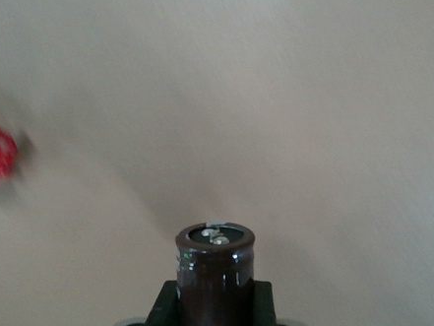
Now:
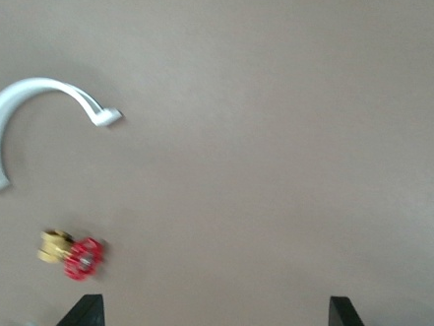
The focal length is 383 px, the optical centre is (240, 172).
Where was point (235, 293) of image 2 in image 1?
hidden
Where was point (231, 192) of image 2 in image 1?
[305, 134]
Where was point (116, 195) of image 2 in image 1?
[71, 55]
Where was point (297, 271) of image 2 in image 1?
[368, 325]
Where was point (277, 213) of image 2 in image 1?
[379, 208]
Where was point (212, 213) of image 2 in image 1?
[249, 160]
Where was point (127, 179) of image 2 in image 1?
[101, 29]
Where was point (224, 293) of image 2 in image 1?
hidden
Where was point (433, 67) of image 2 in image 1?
out of view
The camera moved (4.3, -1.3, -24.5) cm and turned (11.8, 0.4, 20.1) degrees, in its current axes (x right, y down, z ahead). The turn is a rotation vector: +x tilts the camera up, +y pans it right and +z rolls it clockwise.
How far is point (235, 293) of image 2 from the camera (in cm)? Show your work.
Match in image 1: hidden, so can't triangulate
Depth by eye ≈ 46.5 cm
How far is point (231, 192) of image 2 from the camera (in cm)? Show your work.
Match in image 1: (305, 134)
Lens distortion: small
Corrected for the turn = (305, 134) rotated by (-11.8, -0.4, -20.1) degrees = (299, 192)
Shift in x = 299 − 231 = 68 px
Pixels from centre = 299 − 240 = 59 px
Depth = (focal length × move right − pixels from centre × move ahead) ÷ shift = (383 × 4.3 − 59 × (-24.5)) ÷ 68 = (1646.9 − (-1445.5)) ÷ 68 = 3092.4 ÷ 68 = 45.5 cm
